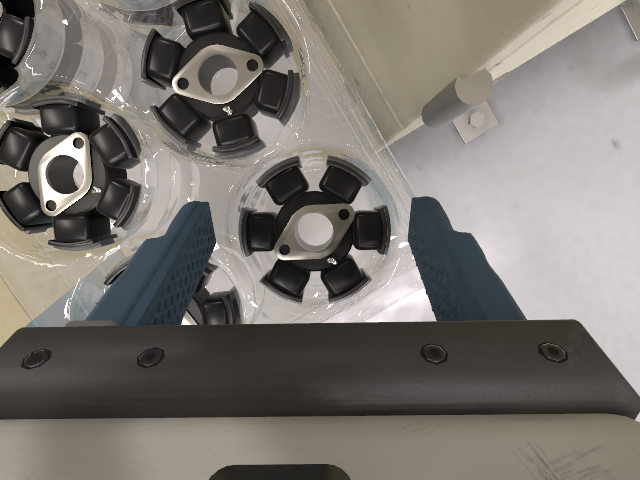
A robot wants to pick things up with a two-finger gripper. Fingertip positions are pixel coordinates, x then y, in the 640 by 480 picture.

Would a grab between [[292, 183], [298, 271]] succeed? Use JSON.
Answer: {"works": false, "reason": "too_narrow"}

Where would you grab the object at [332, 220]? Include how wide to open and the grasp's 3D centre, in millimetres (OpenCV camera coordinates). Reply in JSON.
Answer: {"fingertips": [[233, 200], [397, 254]], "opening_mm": 90, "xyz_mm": [-2, -7, 207]}

